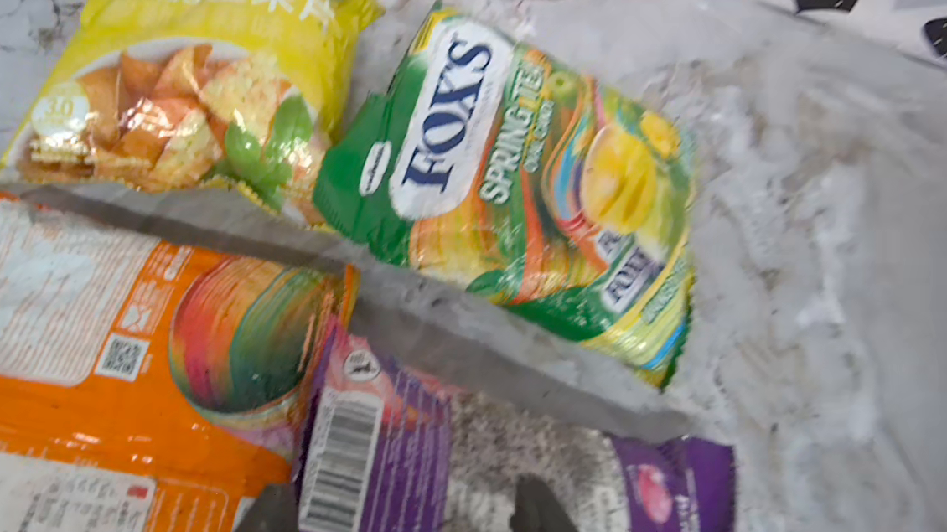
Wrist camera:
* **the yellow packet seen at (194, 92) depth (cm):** 20
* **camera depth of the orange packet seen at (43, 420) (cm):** 16
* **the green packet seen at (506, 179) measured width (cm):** 14
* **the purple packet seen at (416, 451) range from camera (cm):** 16
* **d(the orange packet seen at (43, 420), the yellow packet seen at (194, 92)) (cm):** 11
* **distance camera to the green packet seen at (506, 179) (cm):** 21
